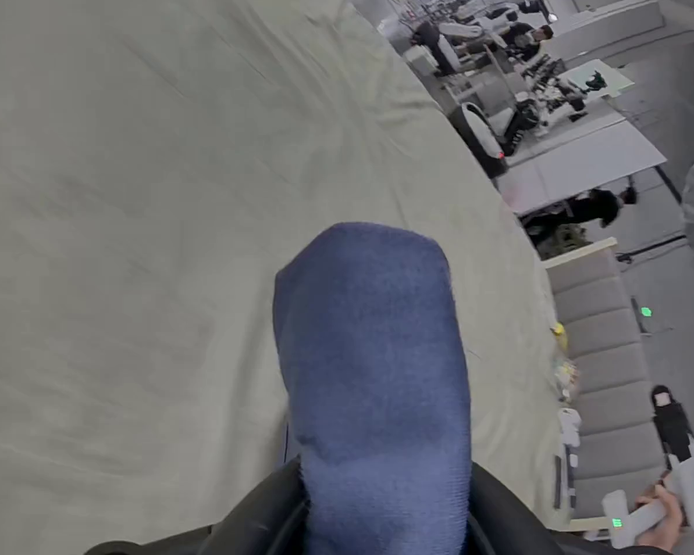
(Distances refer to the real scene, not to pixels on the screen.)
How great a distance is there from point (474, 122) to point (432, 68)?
95.5cm

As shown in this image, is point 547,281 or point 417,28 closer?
point 547,281

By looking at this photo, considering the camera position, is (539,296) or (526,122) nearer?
(539,296)

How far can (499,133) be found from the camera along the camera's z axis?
2.929 metres

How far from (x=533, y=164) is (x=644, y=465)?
3.319 m

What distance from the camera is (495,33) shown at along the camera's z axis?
2.830 meters

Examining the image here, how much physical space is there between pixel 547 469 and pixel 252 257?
2.991 ft

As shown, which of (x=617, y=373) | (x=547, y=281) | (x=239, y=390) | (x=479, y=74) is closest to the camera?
(x=239, y=390)

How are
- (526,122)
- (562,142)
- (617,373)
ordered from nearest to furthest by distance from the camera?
(617,373)
(526,122)
(562,142)

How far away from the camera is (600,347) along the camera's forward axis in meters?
1.018

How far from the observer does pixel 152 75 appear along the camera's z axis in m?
0.255

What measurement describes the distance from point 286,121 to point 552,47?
6.079 metres

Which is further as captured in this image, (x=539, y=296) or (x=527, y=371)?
(x=539, y=296)

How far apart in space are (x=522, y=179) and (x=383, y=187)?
130.76 inches

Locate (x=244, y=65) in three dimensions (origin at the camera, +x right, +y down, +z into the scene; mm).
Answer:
(-135, -267, 356)

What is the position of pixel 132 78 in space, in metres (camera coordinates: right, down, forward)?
(-0.208, -0.189, 0.238)

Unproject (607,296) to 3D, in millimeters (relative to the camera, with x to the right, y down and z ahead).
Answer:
(1076, 65, 1091)

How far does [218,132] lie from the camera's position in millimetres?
301

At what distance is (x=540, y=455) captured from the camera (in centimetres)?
67.4

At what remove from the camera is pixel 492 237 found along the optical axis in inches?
34.59

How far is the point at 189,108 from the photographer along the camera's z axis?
0.281m

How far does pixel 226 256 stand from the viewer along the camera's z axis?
0.883 ft

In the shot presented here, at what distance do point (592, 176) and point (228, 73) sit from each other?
10.557 ft
